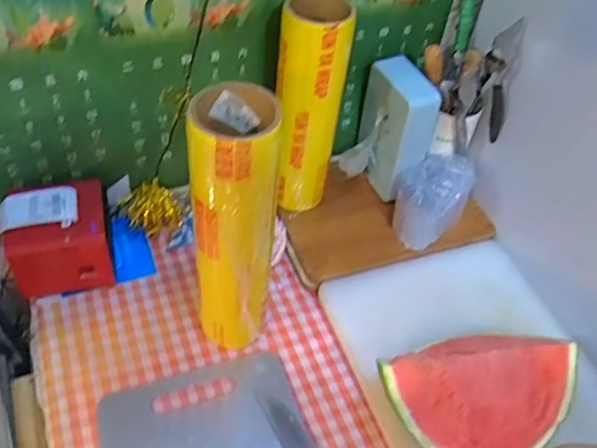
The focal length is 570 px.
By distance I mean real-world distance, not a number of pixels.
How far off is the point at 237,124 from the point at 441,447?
39.9 cm

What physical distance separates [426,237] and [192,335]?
1.202ft

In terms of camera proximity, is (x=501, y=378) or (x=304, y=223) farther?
(x=304, y=223)

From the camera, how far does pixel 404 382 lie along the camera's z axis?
1.988ft

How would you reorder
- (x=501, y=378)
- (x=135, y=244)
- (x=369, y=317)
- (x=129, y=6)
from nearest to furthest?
(x=501, y=378)
(x=129, y=6)
(x=369, y=317)
(x=135, y=244)

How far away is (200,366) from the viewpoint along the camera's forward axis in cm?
75.5

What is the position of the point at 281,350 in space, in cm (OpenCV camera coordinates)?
(-2.3, 17.1, 77.5)

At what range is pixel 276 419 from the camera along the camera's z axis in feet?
2.35

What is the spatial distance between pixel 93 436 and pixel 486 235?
64.7cm

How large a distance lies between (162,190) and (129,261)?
12.0cm

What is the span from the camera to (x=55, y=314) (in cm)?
79.2

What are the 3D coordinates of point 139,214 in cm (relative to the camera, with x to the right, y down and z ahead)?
(-23.6, -1.4, 84.3)

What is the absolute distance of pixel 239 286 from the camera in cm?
66.0

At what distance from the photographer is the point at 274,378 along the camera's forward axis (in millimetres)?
749

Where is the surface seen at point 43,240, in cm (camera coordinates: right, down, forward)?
(-32.8, 2.1, 73.0)

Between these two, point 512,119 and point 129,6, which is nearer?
point 129,6

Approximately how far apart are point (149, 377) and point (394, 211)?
431 mm

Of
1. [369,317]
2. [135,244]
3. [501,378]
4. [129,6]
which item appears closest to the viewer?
[501,378]

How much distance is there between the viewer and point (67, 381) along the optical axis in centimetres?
72.9

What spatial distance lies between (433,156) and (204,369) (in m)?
0.45

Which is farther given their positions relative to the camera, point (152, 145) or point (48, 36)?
point (152, 145)

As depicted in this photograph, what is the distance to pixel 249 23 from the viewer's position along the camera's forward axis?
761 millimetres

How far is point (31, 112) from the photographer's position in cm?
72.8
